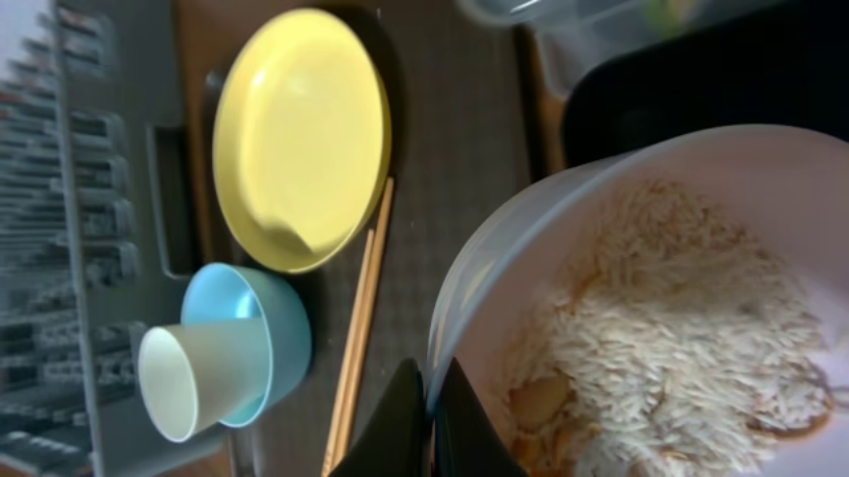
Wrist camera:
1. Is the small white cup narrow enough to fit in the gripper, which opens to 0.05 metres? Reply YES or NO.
NO
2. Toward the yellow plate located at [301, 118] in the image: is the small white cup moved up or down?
up
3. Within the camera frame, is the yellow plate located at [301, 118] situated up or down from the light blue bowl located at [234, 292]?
up
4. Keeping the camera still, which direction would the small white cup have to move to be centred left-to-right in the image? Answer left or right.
right
